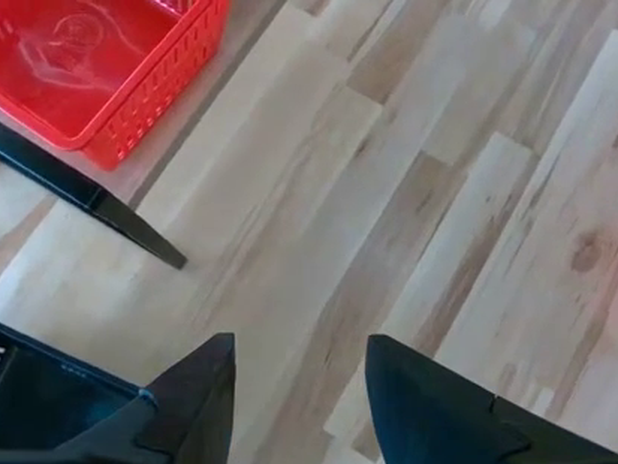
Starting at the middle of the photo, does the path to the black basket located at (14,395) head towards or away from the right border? away from
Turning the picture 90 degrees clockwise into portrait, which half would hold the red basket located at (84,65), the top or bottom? top
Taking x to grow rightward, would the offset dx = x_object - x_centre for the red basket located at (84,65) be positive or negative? negative
